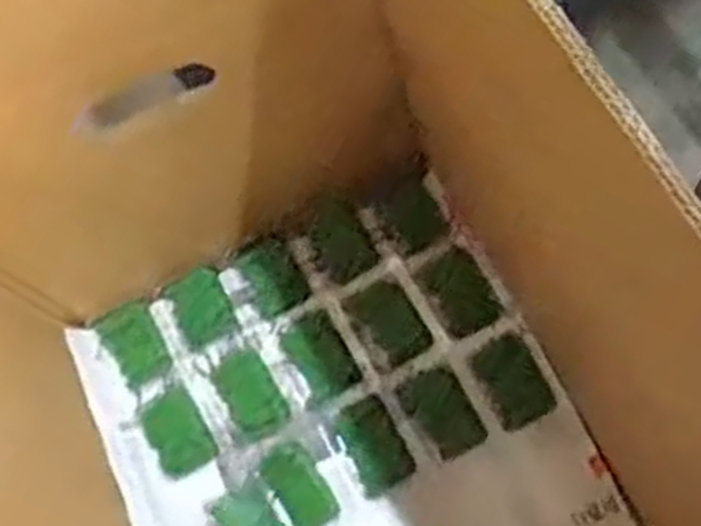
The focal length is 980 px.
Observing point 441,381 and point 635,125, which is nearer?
point 635,125

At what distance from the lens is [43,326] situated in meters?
0.745

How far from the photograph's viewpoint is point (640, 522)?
0.673 metres

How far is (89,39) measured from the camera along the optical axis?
0.576 meters

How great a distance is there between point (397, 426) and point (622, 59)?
1.874 feet

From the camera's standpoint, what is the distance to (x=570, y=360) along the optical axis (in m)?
0.697

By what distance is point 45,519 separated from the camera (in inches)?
23.50

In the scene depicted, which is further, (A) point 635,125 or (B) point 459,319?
(B) point 459,319

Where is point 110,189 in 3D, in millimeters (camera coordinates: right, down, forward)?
(-162, -50, 706)

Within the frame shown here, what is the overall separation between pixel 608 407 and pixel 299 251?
0.263 metres

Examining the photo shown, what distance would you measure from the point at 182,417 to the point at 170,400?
0.052 ft

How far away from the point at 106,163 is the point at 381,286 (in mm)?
210

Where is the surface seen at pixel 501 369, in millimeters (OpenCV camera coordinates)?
(110, 77, 709)

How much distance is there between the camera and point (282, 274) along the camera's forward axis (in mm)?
765

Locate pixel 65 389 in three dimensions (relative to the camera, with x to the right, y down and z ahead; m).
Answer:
(-0.197, 0.089, 0.726)

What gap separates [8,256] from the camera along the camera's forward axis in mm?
690

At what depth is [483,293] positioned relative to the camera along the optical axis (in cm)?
72.2

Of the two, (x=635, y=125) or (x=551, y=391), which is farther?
(x=551, y=391)

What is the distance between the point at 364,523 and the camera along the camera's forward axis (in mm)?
699

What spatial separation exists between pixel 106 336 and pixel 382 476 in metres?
0.239
